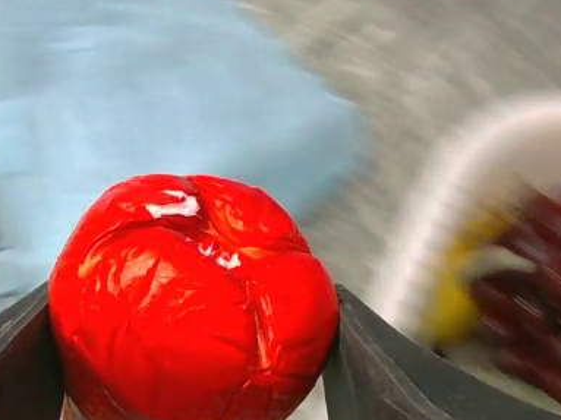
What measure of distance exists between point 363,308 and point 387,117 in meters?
0.412

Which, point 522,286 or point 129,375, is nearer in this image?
point 129,375

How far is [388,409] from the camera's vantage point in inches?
3.65

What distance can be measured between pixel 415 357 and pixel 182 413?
4.4cm

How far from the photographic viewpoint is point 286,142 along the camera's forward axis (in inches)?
15.71

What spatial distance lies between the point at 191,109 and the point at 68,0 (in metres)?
0.086

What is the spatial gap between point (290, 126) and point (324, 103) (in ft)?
0.167

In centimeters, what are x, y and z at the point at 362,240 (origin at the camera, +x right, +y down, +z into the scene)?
(6.1, 2.3, 48.9)

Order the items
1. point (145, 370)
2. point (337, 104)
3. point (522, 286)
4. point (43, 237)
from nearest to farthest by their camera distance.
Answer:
1. point (145, 370)
2. point (43, 237)
3. point (522, 286)
4. point (337, 104)

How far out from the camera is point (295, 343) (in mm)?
121

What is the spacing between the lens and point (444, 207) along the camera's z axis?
0.341 metres

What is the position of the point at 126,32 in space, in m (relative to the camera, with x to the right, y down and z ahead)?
(-0.085, -0.098, 0.345)

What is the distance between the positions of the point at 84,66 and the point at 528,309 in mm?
283

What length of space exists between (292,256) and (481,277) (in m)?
0.286

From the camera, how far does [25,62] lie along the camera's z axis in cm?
28.8

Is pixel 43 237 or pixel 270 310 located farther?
pixel 43 237

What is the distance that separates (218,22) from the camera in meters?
0.411

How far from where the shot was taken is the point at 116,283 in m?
0.115

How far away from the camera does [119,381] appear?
0.114 m

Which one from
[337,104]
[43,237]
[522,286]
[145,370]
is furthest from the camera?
[337,104]

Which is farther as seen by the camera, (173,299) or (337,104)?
(337,104)

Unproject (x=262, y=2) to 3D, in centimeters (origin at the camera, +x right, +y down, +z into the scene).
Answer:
(-1.6, -17.8, 54.7)

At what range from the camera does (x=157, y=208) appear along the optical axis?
126 millimetres
